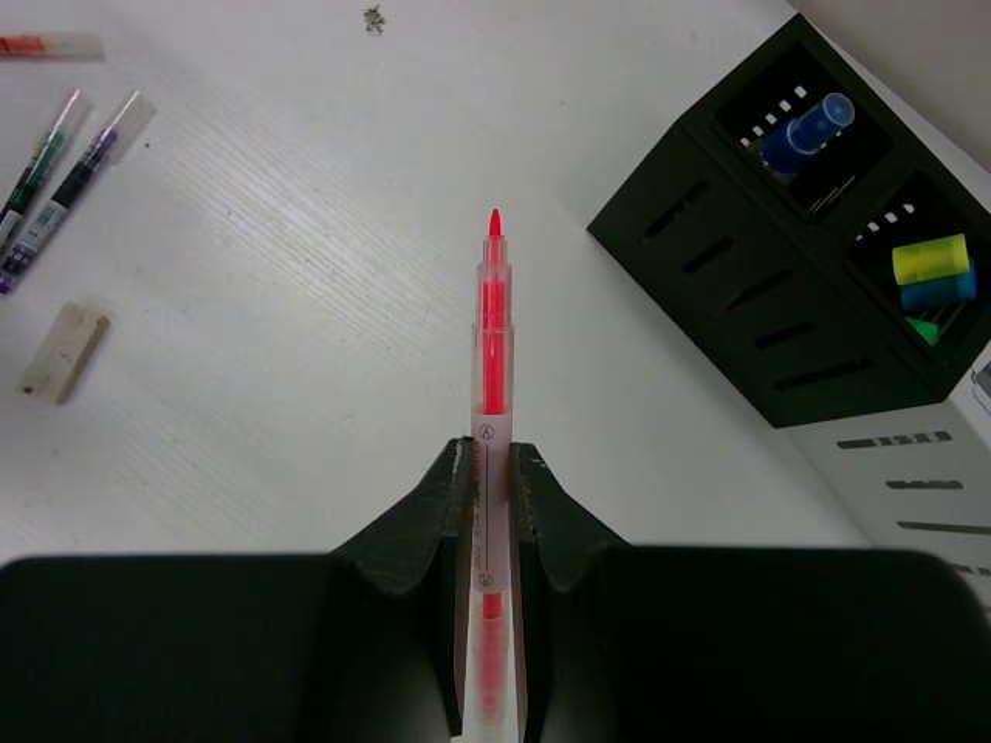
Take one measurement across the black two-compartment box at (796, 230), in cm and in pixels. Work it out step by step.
Physical span ≈ 18.4 cm
Opposite edges: (686, 114), (950, 391)
Span in pixels = √((950 - 686)² + (391 - 114)²) = 383 px
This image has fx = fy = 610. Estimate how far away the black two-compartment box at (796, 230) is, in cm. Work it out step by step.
Depth = focal length × physical span / span in pixels = 610 × 18.4 / 383 = 29.3 cm
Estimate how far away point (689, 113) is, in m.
0.291
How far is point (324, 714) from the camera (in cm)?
4.5
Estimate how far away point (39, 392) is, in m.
0.315
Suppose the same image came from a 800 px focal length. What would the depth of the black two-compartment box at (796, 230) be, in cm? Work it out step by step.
Depth = focal length × physical span / span in pixels = 800 × 18.4 / 383 = 38.4 cm
